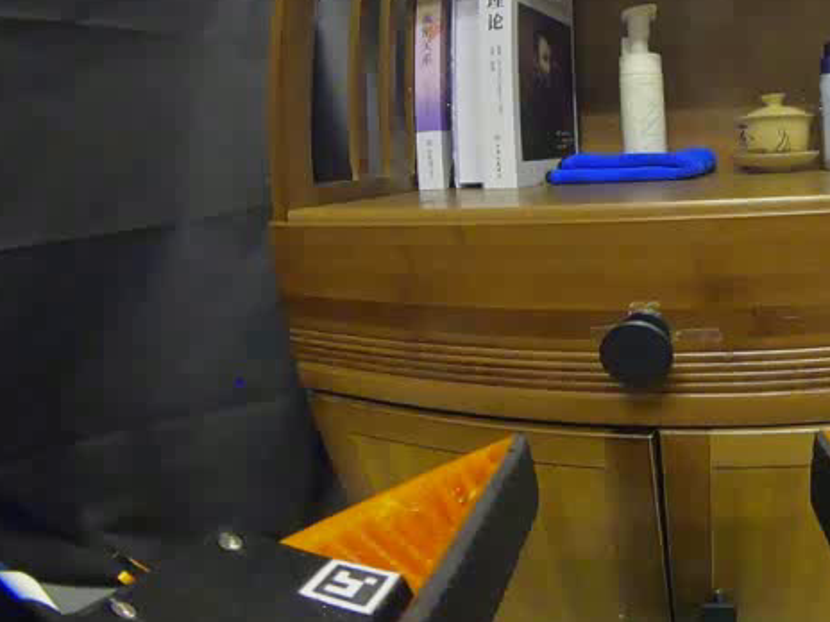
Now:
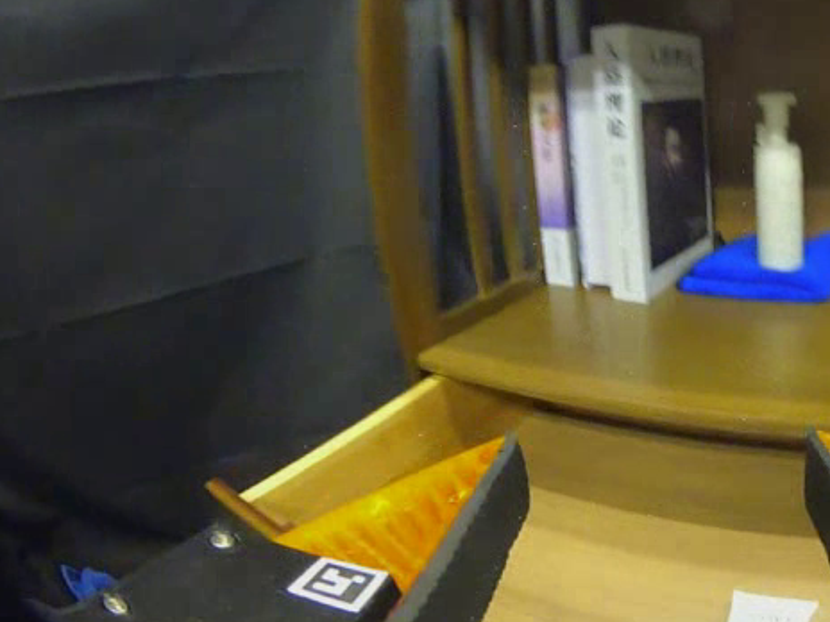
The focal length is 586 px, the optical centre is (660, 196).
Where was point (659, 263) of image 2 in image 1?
[529, 158]
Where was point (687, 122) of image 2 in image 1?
[558, 38]
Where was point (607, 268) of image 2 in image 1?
[479, 162]
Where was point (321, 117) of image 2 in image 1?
[199, 79]
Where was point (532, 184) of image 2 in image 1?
[411, 90]
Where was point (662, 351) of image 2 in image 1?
[538, 198]
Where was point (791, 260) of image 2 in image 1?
[655, 147]
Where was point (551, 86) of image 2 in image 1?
out of view
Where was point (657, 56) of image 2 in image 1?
out of view
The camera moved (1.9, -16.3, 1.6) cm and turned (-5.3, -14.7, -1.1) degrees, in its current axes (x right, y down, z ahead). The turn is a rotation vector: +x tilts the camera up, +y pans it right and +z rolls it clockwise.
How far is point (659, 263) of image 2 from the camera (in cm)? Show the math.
In image 1: (529, 158)
Lens distortion: too large to triangulate
Depth by eye ≈ 52.3 cm
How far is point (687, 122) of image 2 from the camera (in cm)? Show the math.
In image 1: (558, 38)
Lens distortion: too large to triangulate
Depth by eye ≈ 57.5 cm
